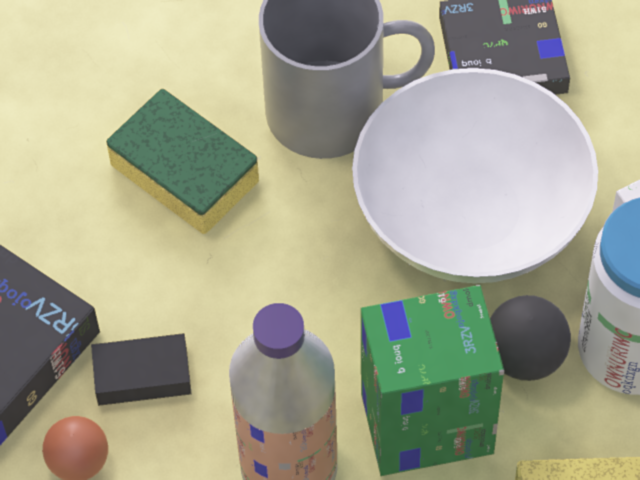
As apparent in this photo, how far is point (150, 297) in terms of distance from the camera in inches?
58.68

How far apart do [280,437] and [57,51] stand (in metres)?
0.419

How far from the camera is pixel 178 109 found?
5.016 feet

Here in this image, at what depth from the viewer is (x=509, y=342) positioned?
1413 mm

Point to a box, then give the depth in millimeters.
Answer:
(430,379), 1318 millimeters

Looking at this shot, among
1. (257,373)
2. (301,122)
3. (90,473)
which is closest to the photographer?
(257,373)

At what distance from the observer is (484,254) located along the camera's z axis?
1497 millimetres

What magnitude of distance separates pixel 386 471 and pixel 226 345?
0.144m

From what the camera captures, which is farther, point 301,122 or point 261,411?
point 301,122

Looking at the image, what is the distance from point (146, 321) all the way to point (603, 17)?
41.2 cm

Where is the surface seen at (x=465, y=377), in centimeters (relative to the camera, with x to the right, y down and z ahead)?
(8.8, 8.4, 131.8)

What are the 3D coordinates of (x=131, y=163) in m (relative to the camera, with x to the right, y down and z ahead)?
(-0.131, -0.053, 1.511)

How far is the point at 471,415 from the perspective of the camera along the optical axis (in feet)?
4.482

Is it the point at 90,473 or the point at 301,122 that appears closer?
the point at 90,473

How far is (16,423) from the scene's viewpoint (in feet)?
4.722

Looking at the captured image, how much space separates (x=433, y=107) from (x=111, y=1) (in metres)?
0.266

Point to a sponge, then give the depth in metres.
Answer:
(183,160), 1.507 metres

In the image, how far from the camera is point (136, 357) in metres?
1.446

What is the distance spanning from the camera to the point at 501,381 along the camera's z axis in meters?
1.332
